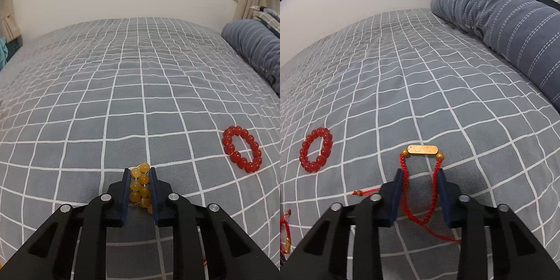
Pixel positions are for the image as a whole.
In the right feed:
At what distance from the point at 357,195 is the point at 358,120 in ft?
0.344

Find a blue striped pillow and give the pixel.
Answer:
(536, 47)

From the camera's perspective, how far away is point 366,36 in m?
0.435

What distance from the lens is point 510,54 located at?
0.203 metres

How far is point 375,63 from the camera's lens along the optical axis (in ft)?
0.889

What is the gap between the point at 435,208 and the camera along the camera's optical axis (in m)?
0.109

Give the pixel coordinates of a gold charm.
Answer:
[283, 234]

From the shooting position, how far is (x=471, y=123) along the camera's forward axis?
14.7 cm

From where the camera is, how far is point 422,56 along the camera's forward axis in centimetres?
26.7

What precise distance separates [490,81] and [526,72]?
111mm

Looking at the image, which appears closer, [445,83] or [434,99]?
[434,99]

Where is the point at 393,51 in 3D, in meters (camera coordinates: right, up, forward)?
(-0.074, 0.245, 0.302)

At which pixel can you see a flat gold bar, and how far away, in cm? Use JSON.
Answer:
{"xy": [422, 149], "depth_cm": 12.8}

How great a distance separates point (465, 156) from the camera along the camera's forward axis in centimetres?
12.8

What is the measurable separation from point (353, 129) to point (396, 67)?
6.55 inches

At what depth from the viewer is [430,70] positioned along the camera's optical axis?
8.89 inches

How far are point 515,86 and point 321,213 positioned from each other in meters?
0.351

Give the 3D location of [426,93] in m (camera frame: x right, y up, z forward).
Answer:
(0.009, 0.069, 0.189)

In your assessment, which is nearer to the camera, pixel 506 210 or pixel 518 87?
pixel 506 210

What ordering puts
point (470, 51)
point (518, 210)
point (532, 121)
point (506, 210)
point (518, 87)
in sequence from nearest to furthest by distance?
point (506, 210) < point (518, 210) < point (532, 121) < point (518, 87) < point (470, 51)
